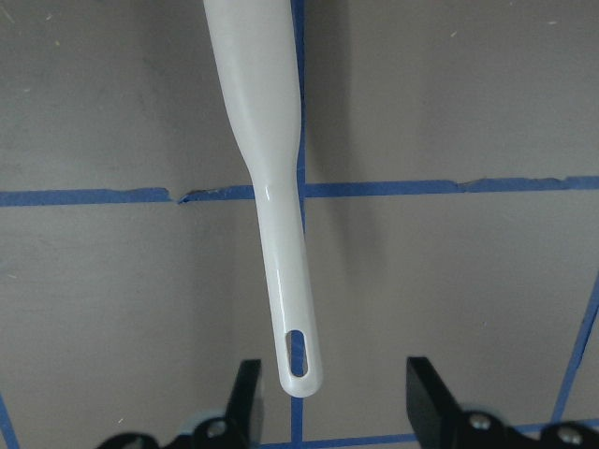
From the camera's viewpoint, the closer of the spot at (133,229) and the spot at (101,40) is the spot at (101,40).
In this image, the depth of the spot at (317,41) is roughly 9.9 inches.
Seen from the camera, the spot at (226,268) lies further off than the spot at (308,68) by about 2.1 inches.
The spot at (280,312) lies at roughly 9.1 inches from the camera.
